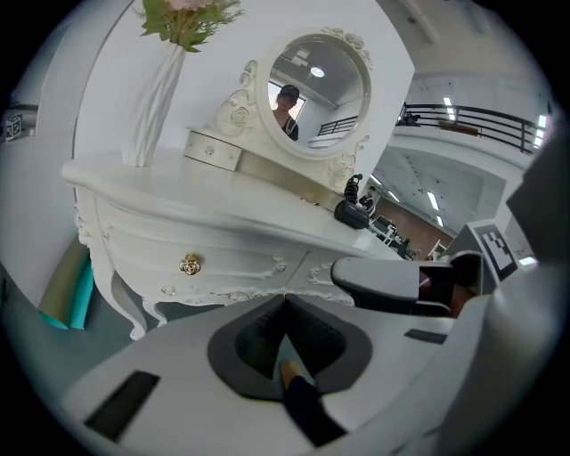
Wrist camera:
The estimated depth of the point at <265, 190> from the camera is 36.3 centimeters.
From the lens, the point at <337, 166> is about 56.8 centimeters away.
The camera's distance to the point at <230, 269> comes out to 21.1 centimeters.
Looking through the camera, the point at <337, 258> is about 27.6 centimeters away.
Of the point at <338, 194> and the point at <243, 129>, the camera is closer to the point at <243, 129>.
Along the camera's viewing axis, the point at <366, 160> is 60.5 centimeters out.
The real-world distance between the point at <337, 166> and the point at <337, 258> is approximately 46.9 centimeters.
